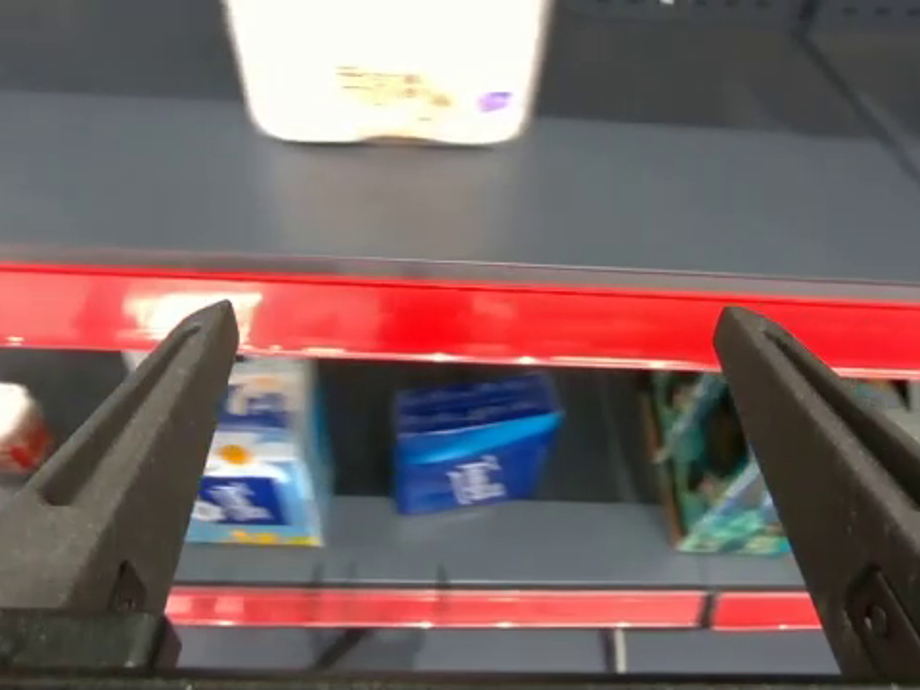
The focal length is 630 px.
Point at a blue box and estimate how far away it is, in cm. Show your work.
Position in the image: (476, 430)
Edges: (396, 455), (554, 432)
Size in pixels = √((554 − 396)² + (455 − 432)²) = 160 px
Actual size ≈ 14.2 cm
Depth = focal length × actual size / size in pixels = 630 × 14.2 / 160 = 55.9 cm
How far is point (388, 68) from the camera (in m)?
0.302
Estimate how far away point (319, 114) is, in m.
0.320
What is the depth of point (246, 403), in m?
0.476
